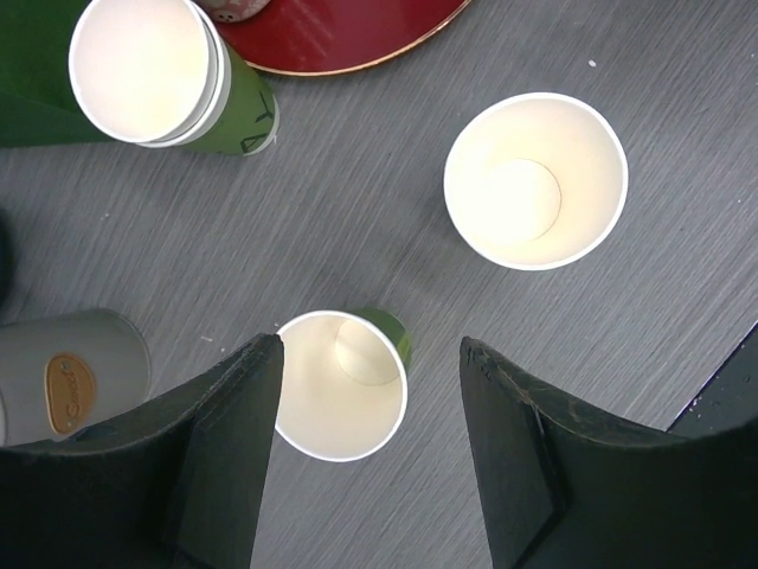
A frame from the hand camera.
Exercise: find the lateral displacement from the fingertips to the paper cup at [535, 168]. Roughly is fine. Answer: Roughly 5in to the right.
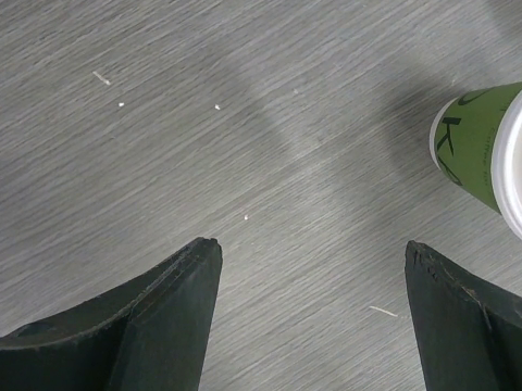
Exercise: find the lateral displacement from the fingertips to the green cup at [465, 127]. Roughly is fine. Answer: Roughly 3in to the right.
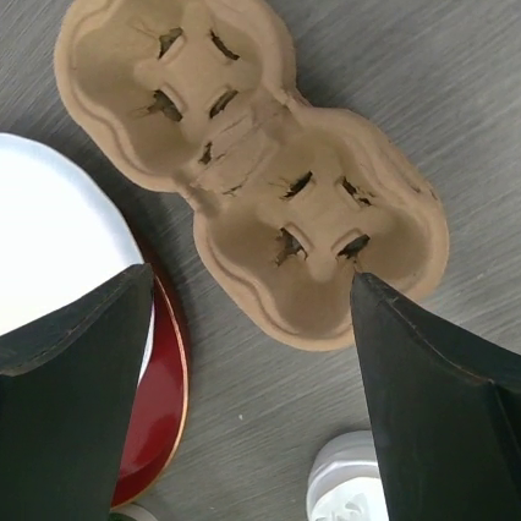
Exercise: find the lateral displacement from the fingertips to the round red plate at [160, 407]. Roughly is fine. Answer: Roughly 3in to the left.
